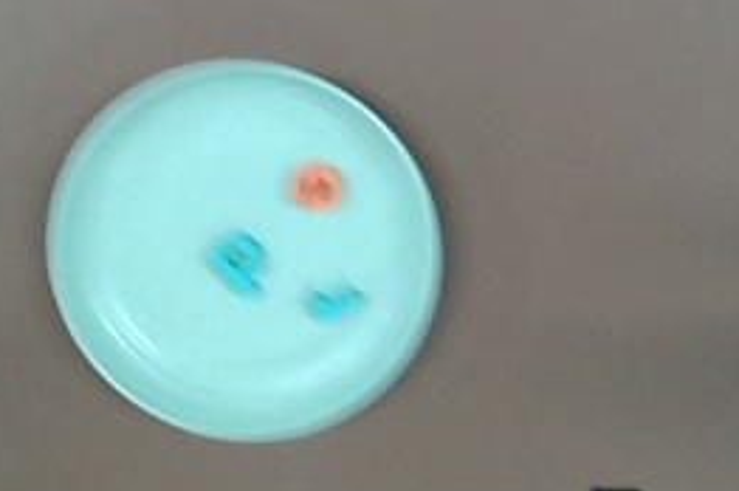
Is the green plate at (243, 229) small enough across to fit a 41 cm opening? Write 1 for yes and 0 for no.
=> 1
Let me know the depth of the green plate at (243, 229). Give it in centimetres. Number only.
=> 57.7
